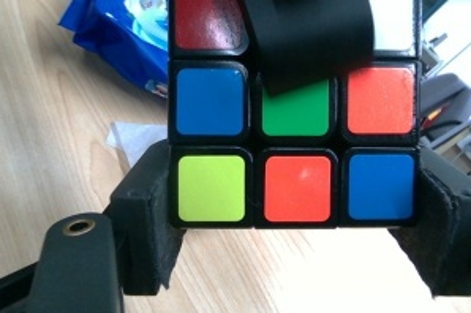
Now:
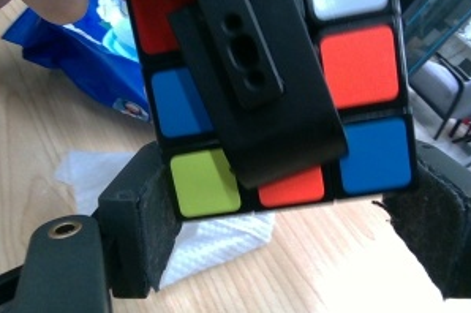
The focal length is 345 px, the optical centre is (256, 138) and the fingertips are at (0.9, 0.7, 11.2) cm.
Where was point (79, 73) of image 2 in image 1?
[117, 58]
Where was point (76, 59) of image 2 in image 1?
[117, 45]
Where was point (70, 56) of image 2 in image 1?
[111, 42]
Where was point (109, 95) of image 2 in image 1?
[143, 77]
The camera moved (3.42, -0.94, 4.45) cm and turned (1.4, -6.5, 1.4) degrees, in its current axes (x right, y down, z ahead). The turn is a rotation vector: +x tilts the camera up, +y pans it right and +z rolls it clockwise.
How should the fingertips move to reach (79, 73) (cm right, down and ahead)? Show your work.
Match in image 1: (117, 58)
Lens distortion: small
With the camera's turn undone = (117, 58) rotated by (-1.4, 6.5, -1.4) degrees = (160, 72)
Parallax in x = 160 - 79 = 81 px
Pixels from centre = 160 - 256 = -96 px
Depth = (focal length × move right - pixels from centre × move ahead) / parallax = (345 × 3.42 - (-96) × 4.45) / 81 = (1179.9 - (-427.2)) / 81 = 1607.1 / 81 = 19.8 cm
Right of the camera = (x - centre x) × depth / focal length = (79 - 256) × 19.8 / 345 = -10.2 cm
Down from the camera = (y - centre y) × depth / focal length = (73 - 138) × 19.8 / 345 = -3.7 cm
From the fingertips = (right, down, depth) - fingertips = (-10.2, -3.7, 19.8) - (0.9, 0.7, 11.2) = (-11.1, -4.4, 8.6) cm
Would closing now pinch that exact spot? no
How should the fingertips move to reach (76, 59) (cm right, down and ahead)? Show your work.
Match in image 1: (117, 45)
Lens distortion: small
With the camera's turn undone = (117, 45) rotated by (-1.4, 6.5, -1.4) degrees = (159, 60)
Parallax in x = 159 - 76 = 83 px
Pixels from centre = 159 - 256 = -97 px
Depth = (focal length × move right - pixels from centre × move ahead) / parallax = (345 × 3.42 - (-97) × 4.45) / 83 = (1179.9 - (-431.65)) / 83 = 1611.55 / 83 = 19.4 cm
Right of the camera = (x - centre x) × depth / focal length = (76 - 256) × 19.4 / 345 = -10.1 cm
Down from the camera = (y - centre y) × depth / focal length = (59 - 138) × 19.4 / 345 = -4.4 cm
From the fingertips = (right, down, depth) - fingertips = (-10.1, -4.4, 19.4) - (0.9, 0.7, 11.2) = (-11.0, -5.1, 8.2) cm
Would closing now pinch that exact spot? no
